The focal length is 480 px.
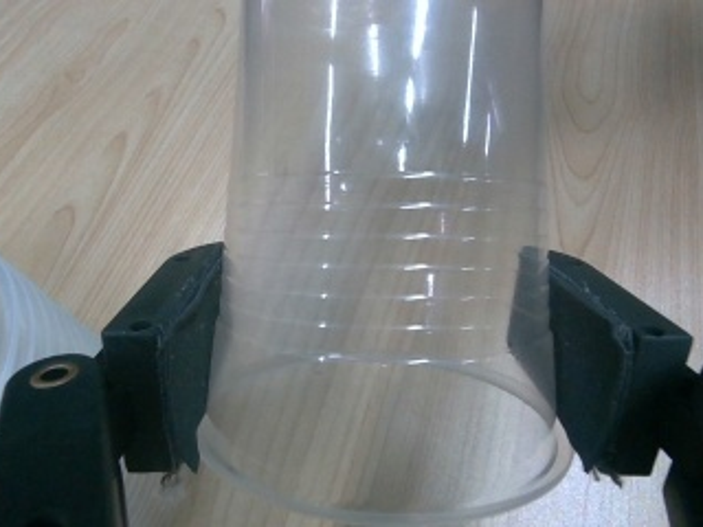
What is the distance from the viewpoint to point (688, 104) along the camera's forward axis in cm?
23.3

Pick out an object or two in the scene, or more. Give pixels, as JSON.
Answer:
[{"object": "clear plastic cup", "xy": [389, 273]}]

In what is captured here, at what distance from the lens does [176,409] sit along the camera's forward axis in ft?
0.234

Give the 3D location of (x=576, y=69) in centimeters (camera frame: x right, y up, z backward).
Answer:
(11.6, 10.1, -25.1)

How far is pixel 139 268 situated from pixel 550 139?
19.5 cm

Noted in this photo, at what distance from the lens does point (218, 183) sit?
0.222 m

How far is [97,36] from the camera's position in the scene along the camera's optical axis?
0.293 metres

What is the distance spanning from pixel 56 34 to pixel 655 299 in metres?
0.364

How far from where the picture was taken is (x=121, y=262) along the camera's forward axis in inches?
7.91

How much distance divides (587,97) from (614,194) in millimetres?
62

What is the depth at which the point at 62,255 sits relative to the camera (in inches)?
8.04

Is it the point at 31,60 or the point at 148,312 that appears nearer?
the point at 148,312

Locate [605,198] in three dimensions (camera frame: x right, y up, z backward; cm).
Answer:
(10.7, 2.7, -20.6)

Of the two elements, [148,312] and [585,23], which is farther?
[585,23]

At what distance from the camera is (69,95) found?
26.3 cm

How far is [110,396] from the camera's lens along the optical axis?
0.216 ft

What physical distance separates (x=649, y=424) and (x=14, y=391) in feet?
0.283

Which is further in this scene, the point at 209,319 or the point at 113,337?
the point at 209,319
